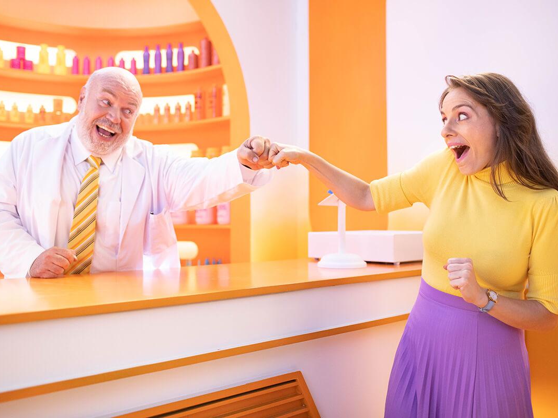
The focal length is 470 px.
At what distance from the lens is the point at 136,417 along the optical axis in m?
1.17

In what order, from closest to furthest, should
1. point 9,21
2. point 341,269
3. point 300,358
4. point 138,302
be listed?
point 138,302 < point 300,358 < point 341,269 < point 9,21

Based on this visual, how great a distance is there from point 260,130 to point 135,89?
1.50 meters

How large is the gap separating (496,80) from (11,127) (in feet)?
13.1

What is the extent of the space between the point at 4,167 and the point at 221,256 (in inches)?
98.8

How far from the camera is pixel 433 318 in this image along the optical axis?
1318 mm

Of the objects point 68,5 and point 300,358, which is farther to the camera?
point 68,5

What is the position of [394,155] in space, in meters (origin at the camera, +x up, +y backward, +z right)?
(0.31, -2.78, 0.67)

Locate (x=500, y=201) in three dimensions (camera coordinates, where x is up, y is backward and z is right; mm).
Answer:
(18, -1235, 571)

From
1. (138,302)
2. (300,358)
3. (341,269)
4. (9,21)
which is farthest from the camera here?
(9,21)

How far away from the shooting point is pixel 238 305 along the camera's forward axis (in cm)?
135

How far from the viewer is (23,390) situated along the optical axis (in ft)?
3.24

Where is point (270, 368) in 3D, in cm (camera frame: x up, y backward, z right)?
(-49, -146, -3)

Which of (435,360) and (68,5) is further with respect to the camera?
(68,5)

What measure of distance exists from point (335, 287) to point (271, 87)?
2.19 metres

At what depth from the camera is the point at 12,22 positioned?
159 inches

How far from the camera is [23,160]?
6.08ft

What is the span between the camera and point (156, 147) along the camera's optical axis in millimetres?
2210

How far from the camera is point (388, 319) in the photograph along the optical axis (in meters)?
1.78

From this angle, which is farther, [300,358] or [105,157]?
[105,157]

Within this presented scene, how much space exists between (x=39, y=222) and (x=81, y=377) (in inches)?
37.6

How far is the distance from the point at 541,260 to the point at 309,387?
2.66 ft

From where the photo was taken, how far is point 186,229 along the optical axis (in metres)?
4.36
